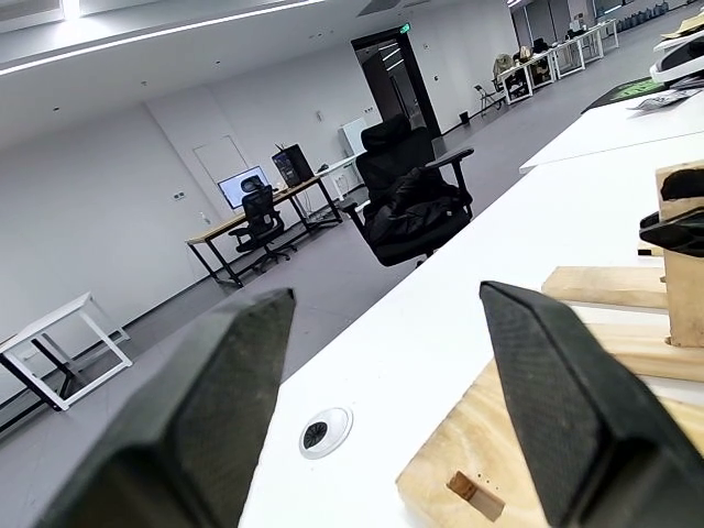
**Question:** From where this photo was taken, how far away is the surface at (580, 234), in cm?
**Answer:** 44 cm.

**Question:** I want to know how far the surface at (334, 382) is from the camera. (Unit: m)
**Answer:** 0.38 m.

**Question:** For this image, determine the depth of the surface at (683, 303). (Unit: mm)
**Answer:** 213 mm.

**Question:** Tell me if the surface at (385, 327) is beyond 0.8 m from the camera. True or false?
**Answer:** False.

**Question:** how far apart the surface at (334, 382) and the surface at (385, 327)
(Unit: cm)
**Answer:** 10 cm.

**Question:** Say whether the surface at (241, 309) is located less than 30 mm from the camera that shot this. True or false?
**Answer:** False.

